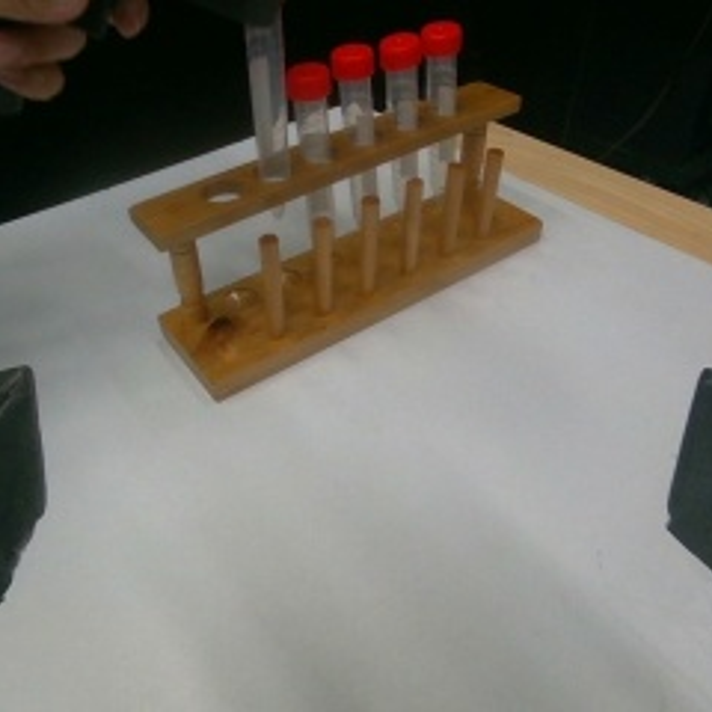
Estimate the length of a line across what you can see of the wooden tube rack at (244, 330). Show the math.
Physical size ~ 19.2 cm
Edges: (182, 300), (496, 182)
Size in pixels = sqrt((496 - 182)**2 + (300 - 182)**2) = 335 px
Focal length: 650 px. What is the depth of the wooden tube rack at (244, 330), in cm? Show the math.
Depth = focal length * physical size / size in pixels = 650 * 19.2 / 335 = 37.3 cm
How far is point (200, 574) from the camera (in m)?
0.26
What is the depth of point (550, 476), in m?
0.28
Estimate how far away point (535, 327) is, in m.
0.36
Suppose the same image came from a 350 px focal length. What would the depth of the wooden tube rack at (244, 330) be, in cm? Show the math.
Depth = focal length * physical size / size in pixels = 350 * 19.2 / 335 = 20.1 cm
